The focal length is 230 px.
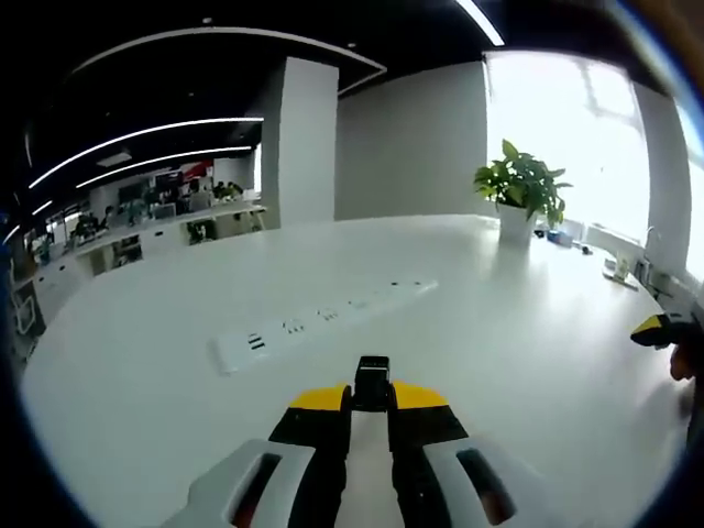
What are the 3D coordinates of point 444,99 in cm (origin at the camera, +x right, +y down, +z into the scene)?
(88.2, -190.3, 185.0)

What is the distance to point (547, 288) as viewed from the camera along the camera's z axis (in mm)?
335

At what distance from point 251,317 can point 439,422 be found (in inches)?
9.45

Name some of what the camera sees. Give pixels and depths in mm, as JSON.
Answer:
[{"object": "long white power strip", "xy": [319, 326], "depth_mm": 240}, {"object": "potted plant", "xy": [521, 196], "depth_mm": 558}, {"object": "white bench", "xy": [528, 331], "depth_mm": 220}]

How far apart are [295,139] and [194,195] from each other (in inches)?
79.64

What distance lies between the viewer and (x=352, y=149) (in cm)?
293.6

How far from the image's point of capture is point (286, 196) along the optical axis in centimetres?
222.8

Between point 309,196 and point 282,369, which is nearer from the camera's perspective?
point 282,369

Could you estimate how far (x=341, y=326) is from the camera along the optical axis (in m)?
0.241

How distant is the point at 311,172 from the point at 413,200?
1.181 meters

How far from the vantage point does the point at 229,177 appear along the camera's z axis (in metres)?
4.955

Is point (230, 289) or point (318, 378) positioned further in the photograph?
point (230, 289)

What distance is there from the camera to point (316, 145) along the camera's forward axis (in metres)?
2.196

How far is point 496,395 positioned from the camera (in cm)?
14.5

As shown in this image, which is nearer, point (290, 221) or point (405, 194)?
point (290, 221)

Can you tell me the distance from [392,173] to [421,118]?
0.788 m

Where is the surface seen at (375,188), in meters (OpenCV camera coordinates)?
(0.168, -1.144, 2.872)

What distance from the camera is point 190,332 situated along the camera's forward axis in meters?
0.206
